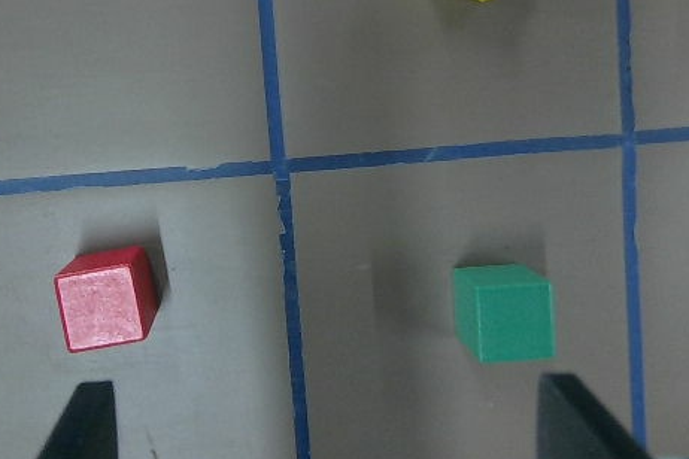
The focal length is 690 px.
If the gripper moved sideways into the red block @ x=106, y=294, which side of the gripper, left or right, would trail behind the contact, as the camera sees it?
right
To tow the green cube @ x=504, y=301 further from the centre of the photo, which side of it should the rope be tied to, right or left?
right
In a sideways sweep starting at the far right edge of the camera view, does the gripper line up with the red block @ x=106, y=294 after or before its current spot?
after
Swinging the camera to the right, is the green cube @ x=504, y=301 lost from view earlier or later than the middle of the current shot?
later
